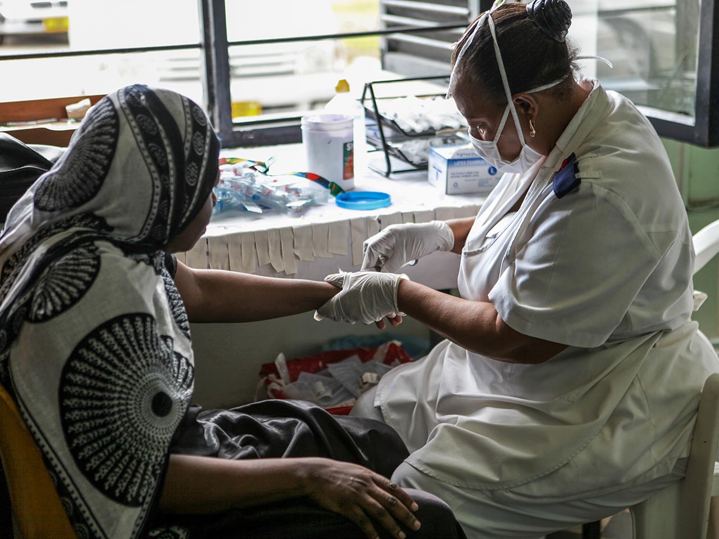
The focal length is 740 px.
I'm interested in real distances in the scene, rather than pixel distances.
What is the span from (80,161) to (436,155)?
3.88 feet

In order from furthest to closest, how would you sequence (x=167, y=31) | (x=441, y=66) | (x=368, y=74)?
(x=167, y=31) → (x=441, y=66) → (x=368, y=74)

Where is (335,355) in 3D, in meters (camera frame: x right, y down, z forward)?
(-0.07, 0.25, 2.14)

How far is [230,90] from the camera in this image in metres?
2.52

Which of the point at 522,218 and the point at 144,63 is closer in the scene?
the point at 522,218

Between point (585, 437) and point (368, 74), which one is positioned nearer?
point (585, 437)

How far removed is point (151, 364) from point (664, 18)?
7.79 feet

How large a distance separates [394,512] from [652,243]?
0.63 metres

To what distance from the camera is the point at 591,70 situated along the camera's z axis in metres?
2.84

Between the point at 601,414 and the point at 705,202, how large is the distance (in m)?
1.95

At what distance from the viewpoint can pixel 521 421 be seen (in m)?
1.39

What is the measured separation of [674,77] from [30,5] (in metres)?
5.97

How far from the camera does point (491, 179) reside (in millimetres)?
1995

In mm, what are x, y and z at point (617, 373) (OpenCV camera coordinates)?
(480, 193, 1375)

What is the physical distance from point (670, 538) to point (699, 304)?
24.0 inches

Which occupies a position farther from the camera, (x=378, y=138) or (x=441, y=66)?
(x=441, y=66)

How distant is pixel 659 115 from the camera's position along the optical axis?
2439 millimetres

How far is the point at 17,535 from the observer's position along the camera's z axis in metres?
2.02

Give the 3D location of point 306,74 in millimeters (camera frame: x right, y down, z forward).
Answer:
(-386, -1432, 5452)

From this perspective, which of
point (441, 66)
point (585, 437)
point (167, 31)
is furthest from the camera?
point (167, 31)

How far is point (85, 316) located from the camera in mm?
956

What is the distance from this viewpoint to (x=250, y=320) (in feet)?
5.37

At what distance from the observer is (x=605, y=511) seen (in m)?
1.40
